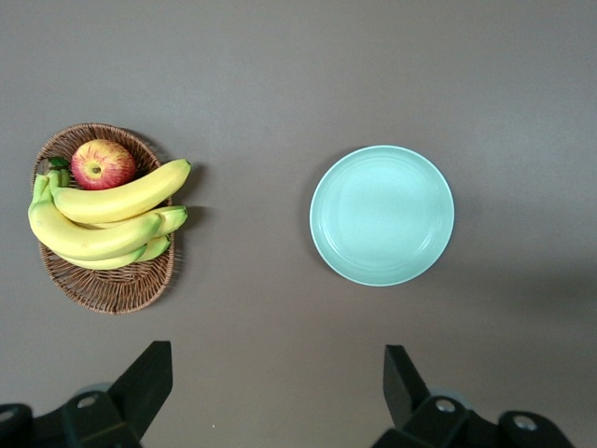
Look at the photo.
how far in front of the tool tip is the mint-green plate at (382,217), along the approach
Report lengths in millimeters. Number only.
363
Gripper vs the mint-green plate in the camera picture: move up or move down to point straight at it?
up
Give me the side offset to the mint-green plate, measured from the fingertips. Report lengths in millimeters.
right: 127
